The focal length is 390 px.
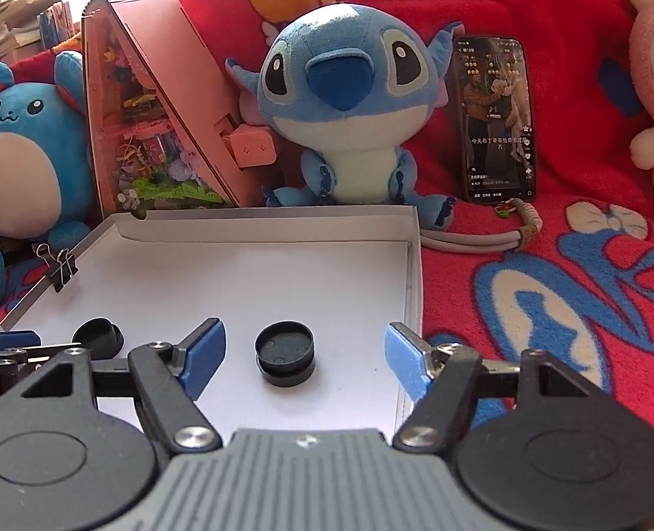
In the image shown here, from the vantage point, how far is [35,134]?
0.290 meters

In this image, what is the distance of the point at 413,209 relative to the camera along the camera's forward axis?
0.284 meters

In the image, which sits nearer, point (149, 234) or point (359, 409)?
point (359, 409)

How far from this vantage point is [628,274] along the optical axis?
0.231m

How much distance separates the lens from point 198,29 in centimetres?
32.7

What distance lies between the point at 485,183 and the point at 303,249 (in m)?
0.185

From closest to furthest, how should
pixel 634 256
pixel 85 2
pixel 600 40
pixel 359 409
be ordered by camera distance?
pixel 359 409 < pixel 634 256 < pixel 600 40 < pixel 85 2

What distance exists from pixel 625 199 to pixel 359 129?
27.5cm

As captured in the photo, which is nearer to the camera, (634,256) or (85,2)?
(634,256)

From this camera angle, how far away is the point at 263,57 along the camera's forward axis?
0.345 m

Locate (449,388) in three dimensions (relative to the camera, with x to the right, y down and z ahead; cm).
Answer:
(2.6, 2.6, 7.6)

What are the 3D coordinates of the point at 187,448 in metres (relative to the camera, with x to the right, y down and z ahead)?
(-0.022, 0.030, 0.055)

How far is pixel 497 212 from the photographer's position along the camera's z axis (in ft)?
1.055

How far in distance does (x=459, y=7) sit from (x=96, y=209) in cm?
43.9

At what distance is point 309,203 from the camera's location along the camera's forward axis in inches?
12.34

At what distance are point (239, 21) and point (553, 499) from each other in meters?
0.421

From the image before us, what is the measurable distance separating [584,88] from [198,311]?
423 millimetres

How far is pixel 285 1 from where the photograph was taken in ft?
1.012

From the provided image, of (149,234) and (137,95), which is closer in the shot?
(137,95)

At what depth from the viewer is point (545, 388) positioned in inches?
3.13

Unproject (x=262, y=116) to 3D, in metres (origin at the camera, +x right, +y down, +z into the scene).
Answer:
(-0.056, -0.131, 0.319)

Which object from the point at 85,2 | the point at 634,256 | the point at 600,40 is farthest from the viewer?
the point at 85,2

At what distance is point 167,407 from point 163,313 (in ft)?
0.739
